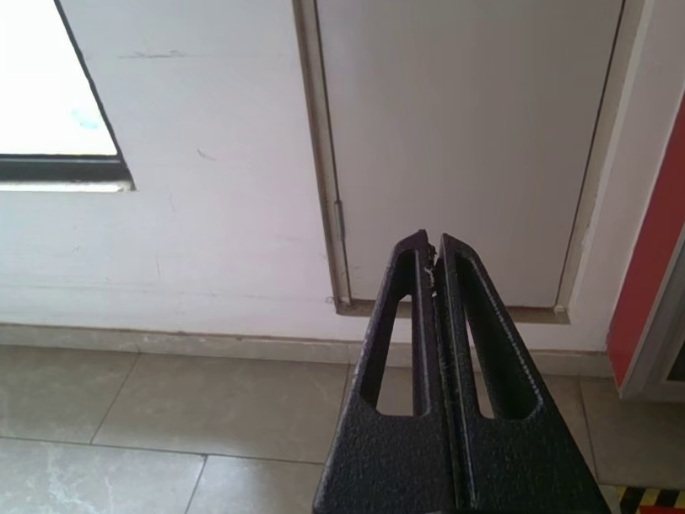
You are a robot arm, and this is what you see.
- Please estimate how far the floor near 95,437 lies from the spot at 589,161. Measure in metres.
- about 1.32 metres
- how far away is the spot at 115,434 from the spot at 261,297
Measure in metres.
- about 0.51 metres
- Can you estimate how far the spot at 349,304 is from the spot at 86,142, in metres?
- about 0.71 metres
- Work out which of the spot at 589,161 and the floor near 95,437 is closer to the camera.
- the spot at 589,161
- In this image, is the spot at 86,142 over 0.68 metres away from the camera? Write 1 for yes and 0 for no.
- 1
